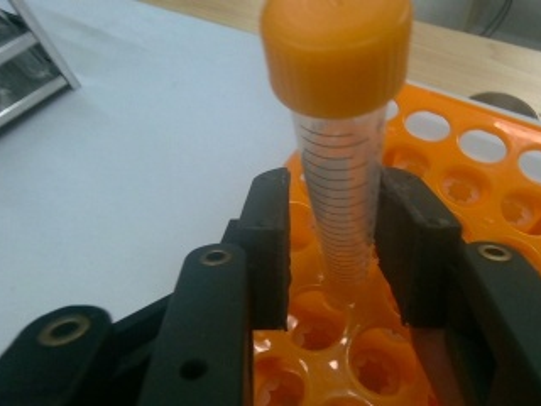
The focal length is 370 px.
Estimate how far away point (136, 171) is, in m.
0.207
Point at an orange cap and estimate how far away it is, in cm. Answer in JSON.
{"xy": [335, 41], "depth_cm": 4.3}
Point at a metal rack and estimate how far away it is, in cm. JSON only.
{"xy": [10, 71], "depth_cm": 21.9}
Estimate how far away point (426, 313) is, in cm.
7.7
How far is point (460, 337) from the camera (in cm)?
7.0
